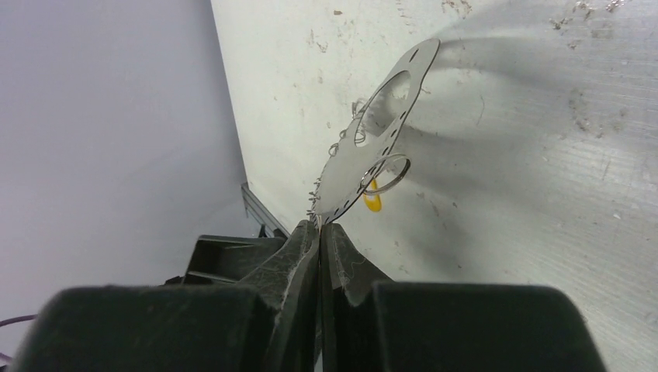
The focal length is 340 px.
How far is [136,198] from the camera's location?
66.9cm

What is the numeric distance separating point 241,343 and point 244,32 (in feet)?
1.708

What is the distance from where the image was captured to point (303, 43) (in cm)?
34.8

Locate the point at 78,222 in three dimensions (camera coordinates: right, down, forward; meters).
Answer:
(-0.469, 0.069, 0.630)

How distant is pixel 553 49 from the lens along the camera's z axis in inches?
6.04

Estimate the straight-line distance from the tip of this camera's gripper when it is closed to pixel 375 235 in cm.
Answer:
20.4

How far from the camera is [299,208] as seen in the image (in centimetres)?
51.2

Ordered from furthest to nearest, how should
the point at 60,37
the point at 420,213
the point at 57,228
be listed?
the point at 57,228
the point at 60,37
the point at 420,213

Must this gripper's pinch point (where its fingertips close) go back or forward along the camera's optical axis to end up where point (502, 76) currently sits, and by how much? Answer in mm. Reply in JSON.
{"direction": "forward", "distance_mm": 29}

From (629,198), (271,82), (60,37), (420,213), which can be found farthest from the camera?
(60,37)

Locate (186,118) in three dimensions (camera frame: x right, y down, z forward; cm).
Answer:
(-27.6, -13.1, 66.2)

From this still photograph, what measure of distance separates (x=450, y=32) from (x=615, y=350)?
19.3 cm

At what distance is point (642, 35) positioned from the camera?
127mm

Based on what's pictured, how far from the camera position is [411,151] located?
25.7cm

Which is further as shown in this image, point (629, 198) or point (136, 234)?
point (136, 234)

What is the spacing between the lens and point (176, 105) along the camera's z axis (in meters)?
0.643

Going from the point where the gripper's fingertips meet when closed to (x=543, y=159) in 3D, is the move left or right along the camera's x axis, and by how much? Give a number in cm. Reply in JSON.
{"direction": "right", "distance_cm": 11.6}

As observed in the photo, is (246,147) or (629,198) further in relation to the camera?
(246,147)

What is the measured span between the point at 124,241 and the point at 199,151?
240 millimetres

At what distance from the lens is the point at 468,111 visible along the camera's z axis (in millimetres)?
204

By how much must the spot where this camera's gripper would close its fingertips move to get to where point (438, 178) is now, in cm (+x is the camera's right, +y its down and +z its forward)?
(8.4, -2.3, 9.3)

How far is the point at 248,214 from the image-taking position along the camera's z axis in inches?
31.46

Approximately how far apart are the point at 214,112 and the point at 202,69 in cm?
8.7

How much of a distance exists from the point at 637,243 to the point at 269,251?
173 millimetres

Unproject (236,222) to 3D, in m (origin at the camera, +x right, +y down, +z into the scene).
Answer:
(-0.217, 0.088, 0.809)

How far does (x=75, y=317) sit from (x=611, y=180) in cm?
19.3

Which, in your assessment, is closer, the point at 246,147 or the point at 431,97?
the point at 431,97
